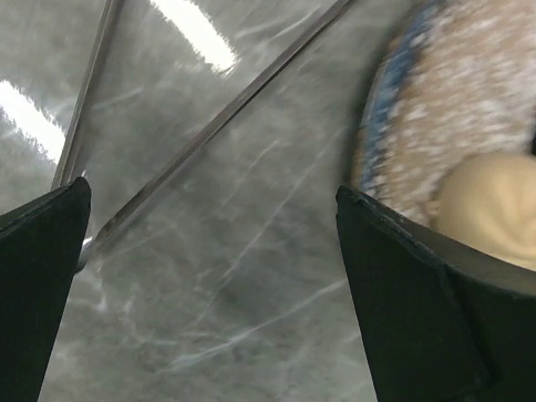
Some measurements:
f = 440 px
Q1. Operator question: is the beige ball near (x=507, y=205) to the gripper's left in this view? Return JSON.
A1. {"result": false}

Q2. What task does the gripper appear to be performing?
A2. Reaching for a thin, dark rod

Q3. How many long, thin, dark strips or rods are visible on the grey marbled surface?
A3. Two

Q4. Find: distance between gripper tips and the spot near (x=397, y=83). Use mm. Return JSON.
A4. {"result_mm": 98}

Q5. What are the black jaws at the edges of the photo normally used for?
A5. Grasping and holding objects

